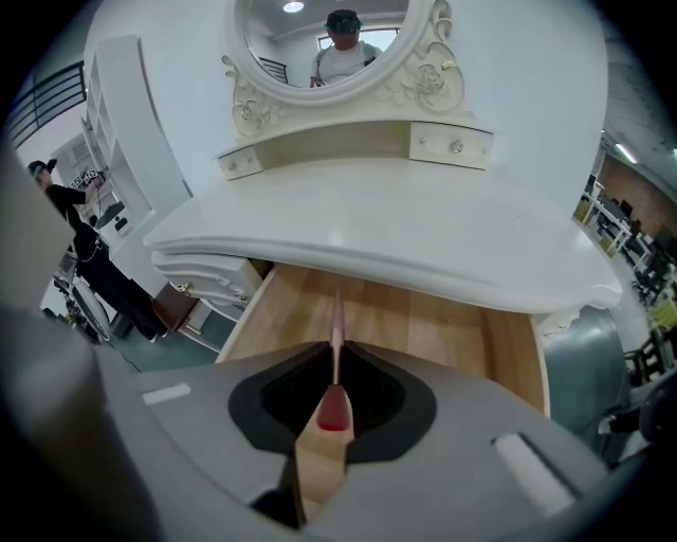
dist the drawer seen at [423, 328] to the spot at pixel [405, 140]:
36.5 centimetres
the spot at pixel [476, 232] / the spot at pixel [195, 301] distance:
89.6 centimetres
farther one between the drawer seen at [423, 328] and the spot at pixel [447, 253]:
The drawer seen at [423, 328]
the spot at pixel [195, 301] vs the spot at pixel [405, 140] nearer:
The spot at pixel [405, 140]
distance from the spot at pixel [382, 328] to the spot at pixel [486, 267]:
15.1 centimetres
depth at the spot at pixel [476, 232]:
11.4 centimetres
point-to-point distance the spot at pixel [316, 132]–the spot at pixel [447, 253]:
41.1 centimetres
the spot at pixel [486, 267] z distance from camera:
9.0 centimetres
